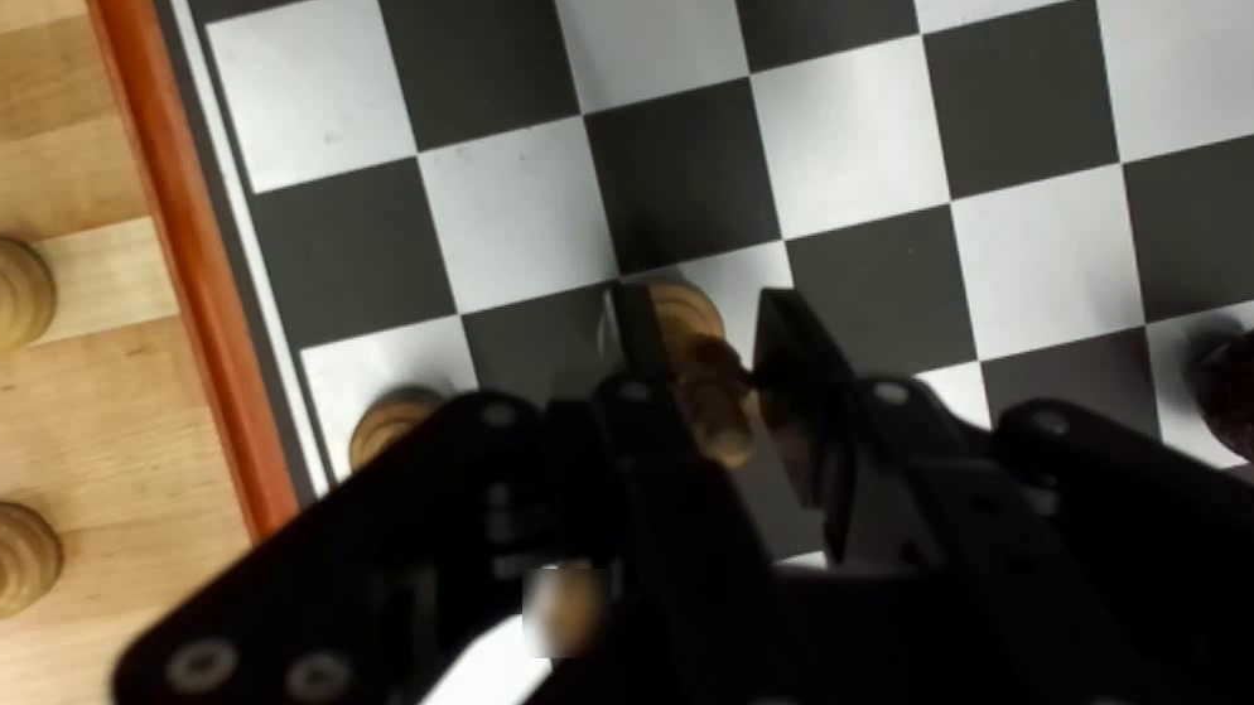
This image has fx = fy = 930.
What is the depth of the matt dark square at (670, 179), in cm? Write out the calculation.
True size ≈ 3.9 cm
Edge pixels: (602, 196), (764, 158)
Apparent size = sqrt((764 - 602)^2 + (196 - 158)^2) = 166 px
Distance from the camera = focal length * true size / apparent size = 930 * 3.9 / 166 = 21.8 cm
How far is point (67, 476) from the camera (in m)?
0.256
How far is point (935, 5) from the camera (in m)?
0.211
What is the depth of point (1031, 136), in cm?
21.6
